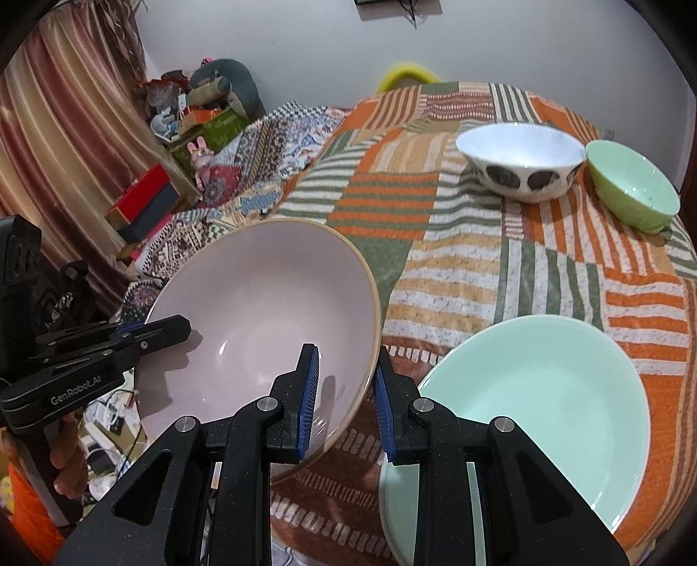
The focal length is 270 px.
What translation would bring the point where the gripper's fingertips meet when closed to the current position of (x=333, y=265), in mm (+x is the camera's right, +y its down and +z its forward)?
(-5, -50, 17)

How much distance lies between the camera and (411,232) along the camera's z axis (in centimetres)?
25.1

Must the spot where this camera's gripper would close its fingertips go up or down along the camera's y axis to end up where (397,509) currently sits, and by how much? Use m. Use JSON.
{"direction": "down", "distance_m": 0.083}

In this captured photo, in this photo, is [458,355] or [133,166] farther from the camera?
[133,166]

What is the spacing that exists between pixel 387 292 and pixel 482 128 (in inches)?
9.36

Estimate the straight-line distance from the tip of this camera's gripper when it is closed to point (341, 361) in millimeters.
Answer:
7

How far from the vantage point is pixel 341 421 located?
9.3 centimetres

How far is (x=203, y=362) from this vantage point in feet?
0.55

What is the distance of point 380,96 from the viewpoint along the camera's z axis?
0.64 meters

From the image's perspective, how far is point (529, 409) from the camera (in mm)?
127

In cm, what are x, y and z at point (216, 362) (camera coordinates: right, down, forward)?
(-8.7, 5.1, 17.1)

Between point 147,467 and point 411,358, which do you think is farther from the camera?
point 411,358

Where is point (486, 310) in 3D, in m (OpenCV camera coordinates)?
(0.105, 0.015, 0.174)

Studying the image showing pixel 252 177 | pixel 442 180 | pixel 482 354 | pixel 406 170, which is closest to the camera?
pixel 482 354

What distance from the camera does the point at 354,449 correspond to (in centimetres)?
15.7

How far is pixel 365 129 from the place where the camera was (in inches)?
22.02

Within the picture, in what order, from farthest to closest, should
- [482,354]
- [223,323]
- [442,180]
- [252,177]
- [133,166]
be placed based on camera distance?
[133,166] → [252,177] → [442,180] → [223,323] → [482,354]

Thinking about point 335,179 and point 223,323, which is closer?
point 223,323

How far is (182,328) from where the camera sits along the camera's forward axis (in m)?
0.16

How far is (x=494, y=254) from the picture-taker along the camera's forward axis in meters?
0.19

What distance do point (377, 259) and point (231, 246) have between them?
130 mm

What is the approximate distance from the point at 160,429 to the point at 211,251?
0.12 meters

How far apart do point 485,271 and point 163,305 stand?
0.789ft

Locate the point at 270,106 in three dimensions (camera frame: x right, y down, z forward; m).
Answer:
(-0.447, -1.171, 1.390)

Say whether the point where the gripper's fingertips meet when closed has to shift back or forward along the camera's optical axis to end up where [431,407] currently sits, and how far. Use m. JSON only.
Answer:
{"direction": "back", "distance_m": 0.056}

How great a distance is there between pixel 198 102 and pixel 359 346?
1.83m

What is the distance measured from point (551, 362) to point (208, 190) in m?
1.01
